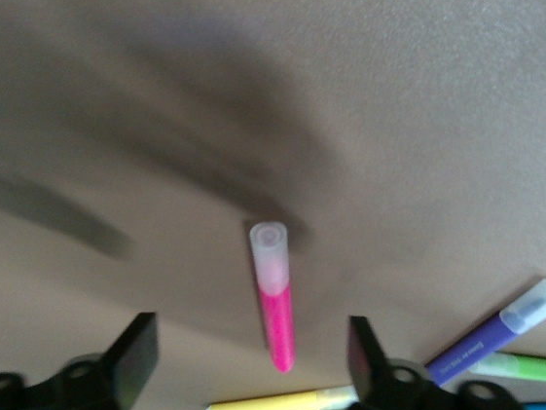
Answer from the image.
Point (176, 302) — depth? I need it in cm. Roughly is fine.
20
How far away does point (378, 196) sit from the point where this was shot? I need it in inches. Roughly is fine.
6
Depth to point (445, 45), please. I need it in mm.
108
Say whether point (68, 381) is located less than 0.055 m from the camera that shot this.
no
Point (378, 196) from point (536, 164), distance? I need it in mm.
60
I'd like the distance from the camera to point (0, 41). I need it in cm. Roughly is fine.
10
